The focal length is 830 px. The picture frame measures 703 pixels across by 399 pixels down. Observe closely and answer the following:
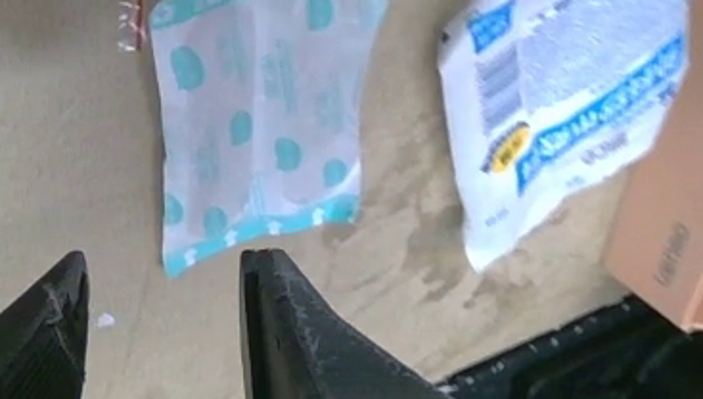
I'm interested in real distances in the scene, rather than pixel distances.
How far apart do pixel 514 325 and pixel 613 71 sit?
5.58 inches

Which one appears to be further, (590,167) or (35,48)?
(590,167)

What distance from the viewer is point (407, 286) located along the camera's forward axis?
308 mm

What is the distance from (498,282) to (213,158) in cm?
17.2

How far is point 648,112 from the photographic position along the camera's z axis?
0.981 ft

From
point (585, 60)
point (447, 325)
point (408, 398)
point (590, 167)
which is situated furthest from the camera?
point (447, 325)

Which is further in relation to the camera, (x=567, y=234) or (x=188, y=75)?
(x=567, y=234)

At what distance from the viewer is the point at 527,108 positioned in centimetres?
26.0

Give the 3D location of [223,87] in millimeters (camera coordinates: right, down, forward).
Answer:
(-32, -27, 199)

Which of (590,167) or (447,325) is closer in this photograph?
(590,167)

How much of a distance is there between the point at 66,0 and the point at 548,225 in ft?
0.751

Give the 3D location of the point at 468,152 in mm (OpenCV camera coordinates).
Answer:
(33, -14, 253)

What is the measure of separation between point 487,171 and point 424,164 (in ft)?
0.067

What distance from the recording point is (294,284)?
0.424 ft

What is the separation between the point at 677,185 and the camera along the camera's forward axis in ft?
1.125

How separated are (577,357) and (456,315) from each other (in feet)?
0.309

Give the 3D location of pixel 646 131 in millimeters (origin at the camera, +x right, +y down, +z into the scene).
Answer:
(102, -25, 308)

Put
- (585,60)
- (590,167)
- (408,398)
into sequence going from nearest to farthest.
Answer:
(408,398) → (585,60) → (590,167)

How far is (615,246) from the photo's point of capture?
380mm

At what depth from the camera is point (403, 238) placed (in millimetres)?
290

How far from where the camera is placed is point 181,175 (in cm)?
20.6

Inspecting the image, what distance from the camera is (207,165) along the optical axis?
0.684ft

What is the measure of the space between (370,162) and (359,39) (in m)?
0.056
